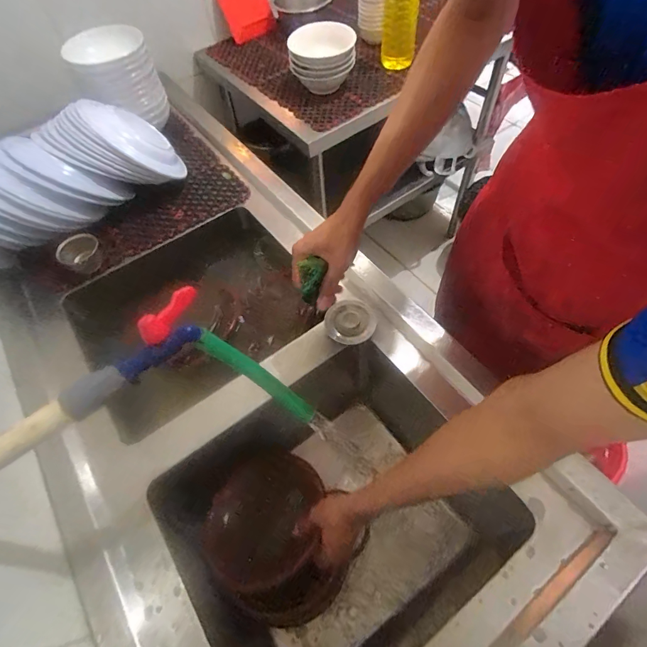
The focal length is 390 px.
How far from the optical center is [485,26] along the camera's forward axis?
0.451 metres

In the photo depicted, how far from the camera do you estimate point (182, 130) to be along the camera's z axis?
97.7cm

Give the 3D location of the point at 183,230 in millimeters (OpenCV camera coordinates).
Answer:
(-292, -193, 803)

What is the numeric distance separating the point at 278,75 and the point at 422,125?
79.3 centimetres

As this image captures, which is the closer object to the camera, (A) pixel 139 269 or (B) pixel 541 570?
(B) pixel 541 570

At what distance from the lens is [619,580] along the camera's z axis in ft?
1.433

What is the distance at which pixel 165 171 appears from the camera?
0.855 metres

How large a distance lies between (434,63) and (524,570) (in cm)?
61.3

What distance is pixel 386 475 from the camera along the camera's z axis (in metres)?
0.498

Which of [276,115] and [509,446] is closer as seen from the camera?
[509,446]

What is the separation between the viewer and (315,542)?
57.2 cm

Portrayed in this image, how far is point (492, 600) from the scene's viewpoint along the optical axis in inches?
17.51

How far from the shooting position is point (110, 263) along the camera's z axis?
2.534 feet

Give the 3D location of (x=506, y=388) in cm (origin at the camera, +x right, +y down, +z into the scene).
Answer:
(17.1, 6.1, 35.9)

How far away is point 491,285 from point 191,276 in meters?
0.590

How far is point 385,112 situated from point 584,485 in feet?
3.196

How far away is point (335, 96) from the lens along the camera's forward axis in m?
1.015

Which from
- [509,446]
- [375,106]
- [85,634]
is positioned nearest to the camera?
[509,446]

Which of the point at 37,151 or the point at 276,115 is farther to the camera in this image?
the point at 276,115

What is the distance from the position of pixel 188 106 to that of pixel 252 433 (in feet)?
2.721

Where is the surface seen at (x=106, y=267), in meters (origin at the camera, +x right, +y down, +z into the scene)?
(-0.431, -0.111, 0.766)

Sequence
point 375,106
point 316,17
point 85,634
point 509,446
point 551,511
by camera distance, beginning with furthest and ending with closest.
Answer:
1. point 316,17
2. point 375,106
3. point 551,511
4. point 85,634
5. point 509,446

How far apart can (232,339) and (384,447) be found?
0.396 meters
